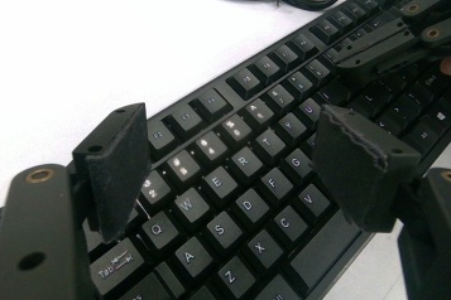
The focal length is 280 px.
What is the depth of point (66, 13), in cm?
20.8
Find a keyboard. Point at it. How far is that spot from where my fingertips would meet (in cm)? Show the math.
Where the fingertips would meet: pixel (225, 136), depth ≈ 10.8 cm
Keyboard: pixel (240, 233), depth ≈ 13.2 cm
Forward = object depth − fingertip depth = 13.2 − 10.8 = 2.4 cm
Right of the fingertips ≈ 0.8 cm
Down from the fingertips ≈ 4.6 cm
Total distance = √(forward² + right² + down²) = √(2.4² + 0.8² + 4.6²) = 5.2 cm
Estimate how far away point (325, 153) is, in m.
0.10
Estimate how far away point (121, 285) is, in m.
0.12
